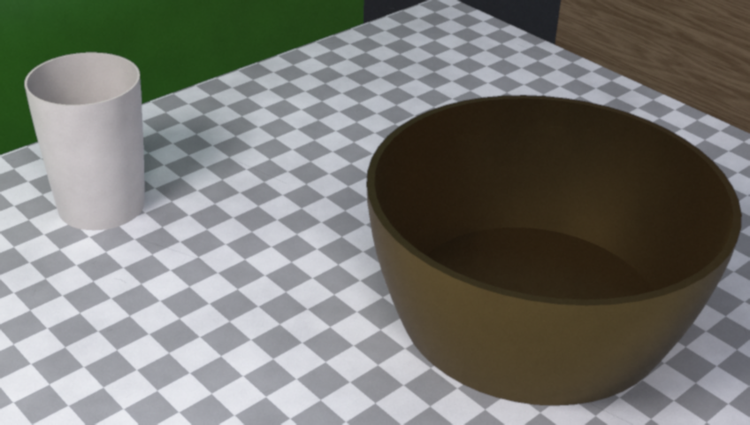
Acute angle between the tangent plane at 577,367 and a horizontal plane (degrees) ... 75
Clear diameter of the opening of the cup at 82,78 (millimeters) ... 70
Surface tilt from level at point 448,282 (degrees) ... 87
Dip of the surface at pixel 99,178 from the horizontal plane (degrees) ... 86
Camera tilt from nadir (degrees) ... 55
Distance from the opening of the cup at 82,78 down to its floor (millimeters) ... 98
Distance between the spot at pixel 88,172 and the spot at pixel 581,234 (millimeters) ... 331
